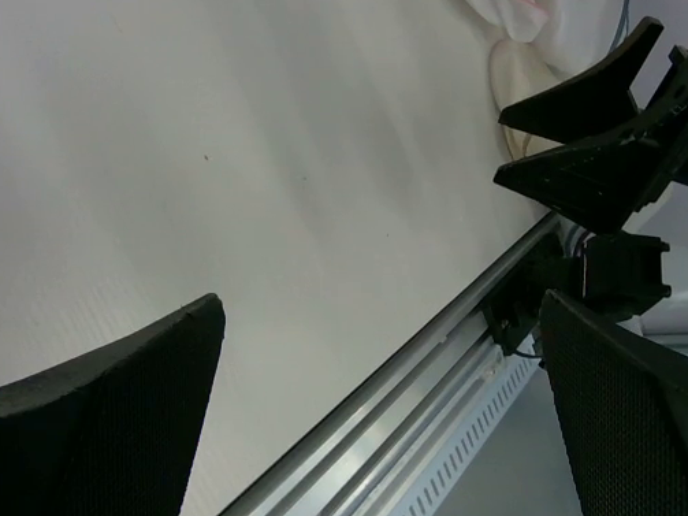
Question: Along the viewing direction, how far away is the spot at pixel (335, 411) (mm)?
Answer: About 420 millimeters.

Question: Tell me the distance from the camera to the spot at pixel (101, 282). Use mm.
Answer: About 315 millimeters.

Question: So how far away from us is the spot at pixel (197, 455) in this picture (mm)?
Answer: About 341 millimeters.

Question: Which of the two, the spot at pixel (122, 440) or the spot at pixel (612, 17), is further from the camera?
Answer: The spot at pixel (612, 17).

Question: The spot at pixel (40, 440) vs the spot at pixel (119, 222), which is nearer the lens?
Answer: The spot at pixel (40, 440).

